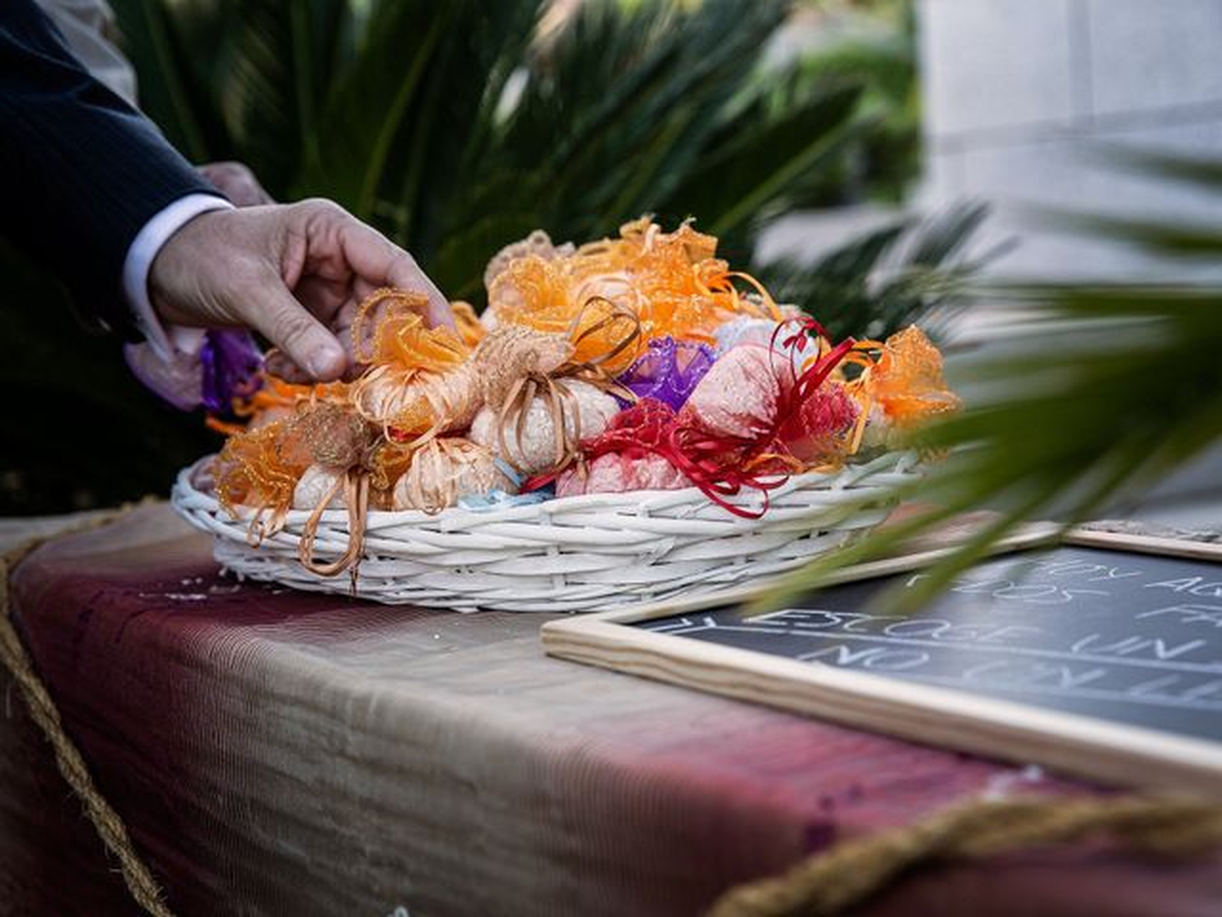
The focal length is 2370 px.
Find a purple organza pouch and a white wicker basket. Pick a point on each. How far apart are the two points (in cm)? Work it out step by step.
Purple organza pouch: at (669, 371), depth ~ 116.3 cm
White wicker basket: at (564, 545), depth ~ 108.6 cm
Gap in the image plane ~ 9.6 cm
Depth gap = 116.3 - 108.6 = 7.7 cm
Straight-line distance = sqrt(gap in the image plane**2 + depth gap**2) = sqrt(9.6**2 + 7.7**2) = 12.3 cm
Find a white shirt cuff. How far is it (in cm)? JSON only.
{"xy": [144, 264], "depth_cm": 132.0}
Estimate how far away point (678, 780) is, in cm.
86.1
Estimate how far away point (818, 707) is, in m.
0.898
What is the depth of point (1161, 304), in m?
0.793
